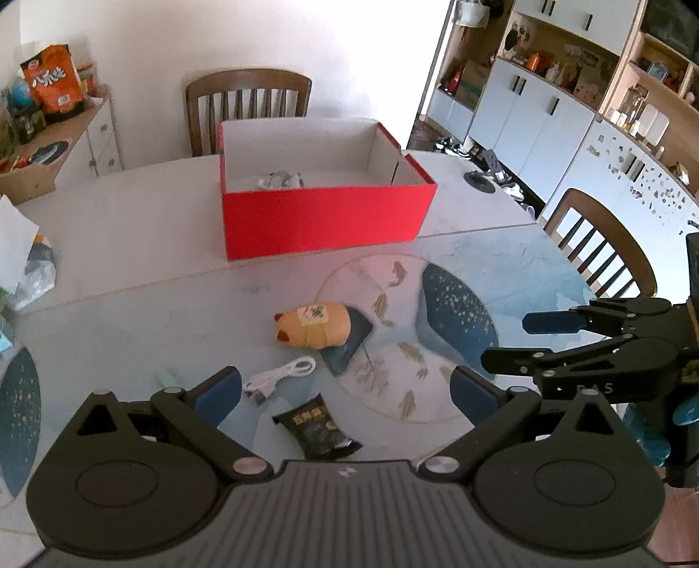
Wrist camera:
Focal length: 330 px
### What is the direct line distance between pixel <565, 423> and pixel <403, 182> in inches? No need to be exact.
18 in.

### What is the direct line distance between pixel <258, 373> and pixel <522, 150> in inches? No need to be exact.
93 in.

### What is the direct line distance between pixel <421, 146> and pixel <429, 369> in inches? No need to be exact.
95 in.

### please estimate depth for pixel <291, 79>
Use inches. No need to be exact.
39 in.

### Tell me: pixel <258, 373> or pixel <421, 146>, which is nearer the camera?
Pixel <258, 373>.

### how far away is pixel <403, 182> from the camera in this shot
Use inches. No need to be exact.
19 in.

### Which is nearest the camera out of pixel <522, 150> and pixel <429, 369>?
Pixel <429, 369>.

